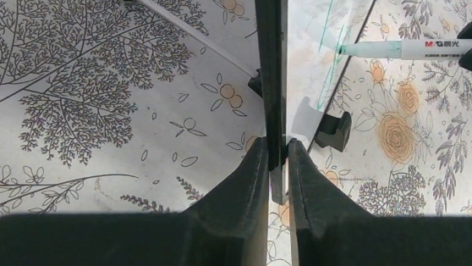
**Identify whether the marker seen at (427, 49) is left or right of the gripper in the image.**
Right, that's it.

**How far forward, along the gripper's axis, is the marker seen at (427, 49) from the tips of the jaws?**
Looks like 4.6 centimetres.

